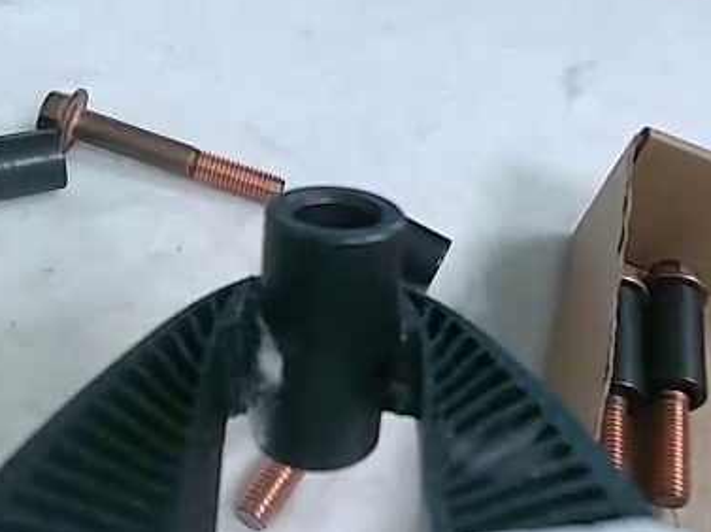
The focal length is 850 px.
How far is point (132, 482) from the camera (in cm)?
9.1
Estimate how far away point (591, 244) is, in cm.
26.8
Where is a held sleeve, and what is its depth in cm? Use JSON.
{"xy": [336, 276], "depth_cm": 12.3}
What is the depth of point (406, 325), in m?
0.129
